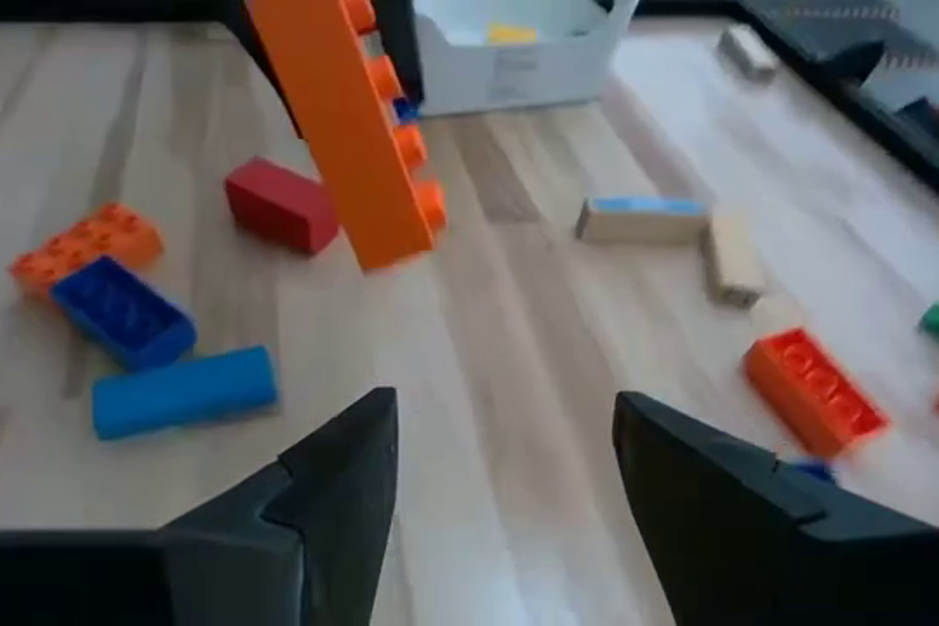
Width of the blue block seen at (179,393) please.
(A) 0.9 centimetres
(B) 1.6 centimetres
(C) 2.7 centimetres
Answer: C
